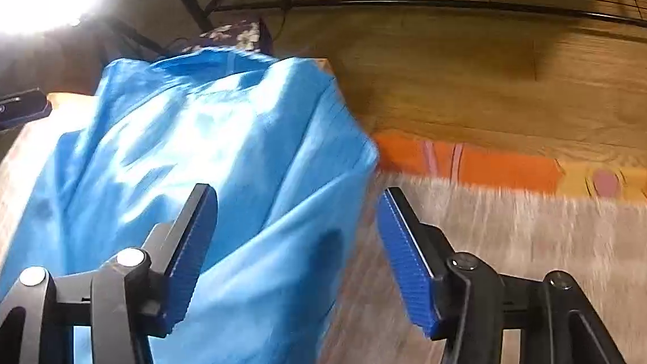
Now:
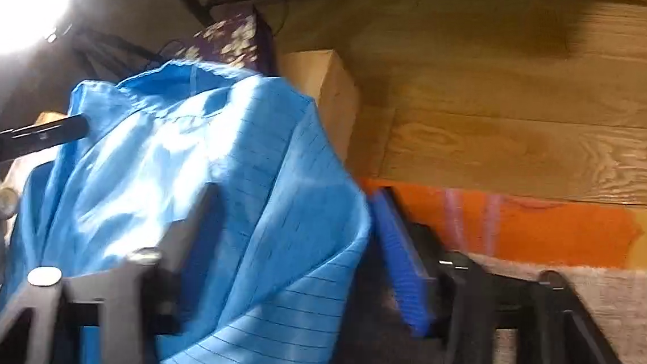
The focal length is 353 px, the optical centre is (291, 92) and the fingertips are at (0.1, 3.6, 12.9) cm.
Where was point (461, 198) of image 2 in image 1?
[434, 146]
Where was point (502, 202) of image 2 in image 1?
[464, 147]
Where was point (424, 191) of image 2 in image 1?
[407, 140]
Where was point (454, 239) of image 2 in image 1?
[430, 170]
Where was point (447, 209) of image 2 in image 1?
[423, 153]
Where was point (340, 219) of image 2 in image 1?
[354, 152]
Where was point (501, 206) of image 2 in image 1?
[464, 150]
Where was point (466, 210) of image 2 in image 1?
[437, 153]
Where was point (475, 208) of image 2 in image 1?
[445, 152]
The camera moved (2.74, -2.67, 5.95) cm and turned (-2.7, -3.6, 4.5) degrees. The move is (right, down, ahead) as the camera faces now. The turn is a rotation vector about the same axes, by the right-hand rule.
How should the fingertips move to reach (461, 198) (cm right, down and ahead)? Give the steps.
Same point in image 1: (434, 146)
Lens distortion: too large to triangulate
Estimated depth ≈ 12.1 cm
Right of the camera ≈ 6.6 cm
Down from the camera ≈ 4.1 cm
Offset = (right, down, depth) − fingertips = (6.6, 4.1, 12.1) − (0.1, 3.6, 12.9) = (6.5, 0.5, -0.8) cm
If I closed now, would that point be between the fingertips? no
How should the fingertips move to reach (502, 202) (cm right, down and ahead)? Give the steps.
Same point in image 1: (464, 147)
Lens distortion: too large to triangulate
Estimated depth ≈ 11.4 cm
Right of the camera ≈ 8.2 cm
Down from the camera ≈ 4.3 cm
Offset = (right, down, depth) − fingertips = (8.2, 4.3, 11.4) − (0.1, 3.6, 12.9) = (8.1, 0.7, -1.5) cm
If I closed now, would that point be between the fingertips? no
